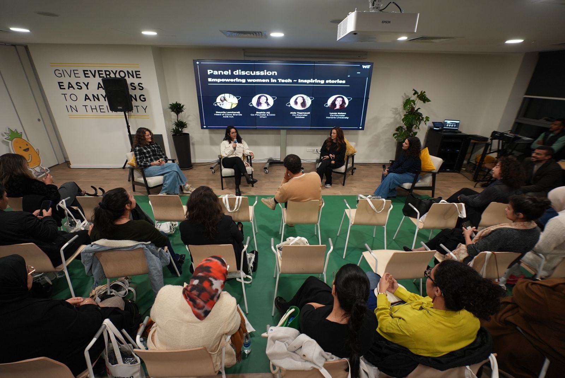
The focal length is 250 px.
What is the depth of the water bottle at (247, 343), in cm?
205.5
